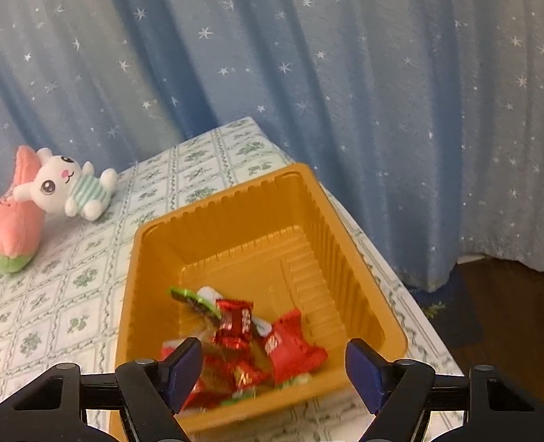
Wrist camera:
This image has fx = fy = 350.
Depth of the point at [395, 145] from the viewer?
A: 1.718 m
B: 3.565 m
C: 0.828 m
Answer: C: 0.828 m
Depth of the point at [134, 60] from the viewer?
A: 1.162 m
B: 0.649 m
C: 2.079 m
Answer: B: 0.649 m
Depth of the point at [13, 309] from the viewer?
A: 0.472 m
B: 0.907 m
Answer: A: 0.472 m
